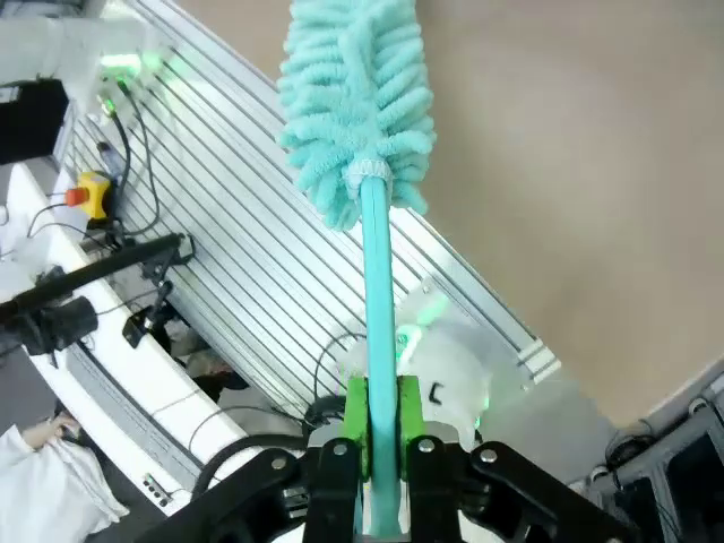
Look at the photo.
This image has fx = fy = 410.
In this image, the depth of the point at (195, 243) is roughly 0.683 m.
The z-distance from the camera to the point at (474, 402) is 0.474 m.
The estimated depth of the point at (625, 59) from the camera is 0.280 m.
The depth of the point at (97, 412) is 0.826 m.
Comparing the point at (656, 312) with the point at (341, 529), the nearer to the camera is the point at (341, 529).
The point at (125, 177) lies at roughly 0.673 m from the camera.
Straight-line distance, the point at (195, 243) to the point at (625, 59): 0.685 m.
